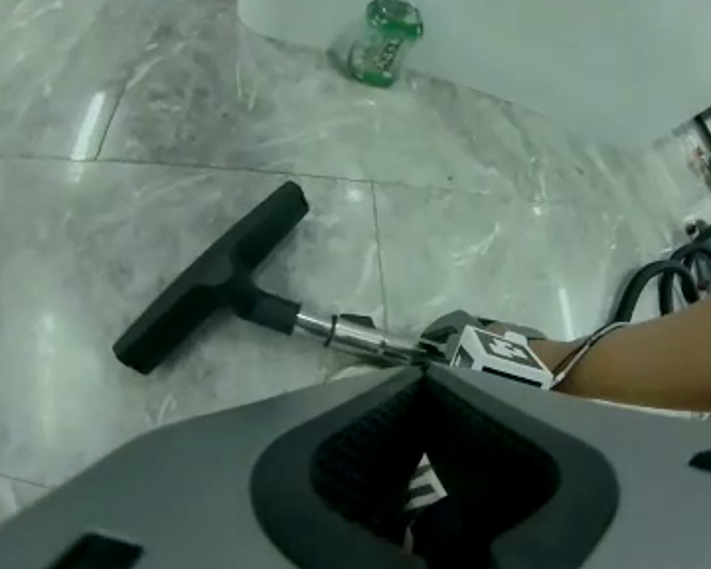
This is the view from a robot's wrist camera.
### Need to know the nearer one: the point at (328, 245) or the point at (378, 115).
point at (328, 245)

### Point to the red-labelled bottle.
not in the image

### Give a pixel on the green bottle, and its distance along the optical axis in inches.
(380, 40), 15.4 in

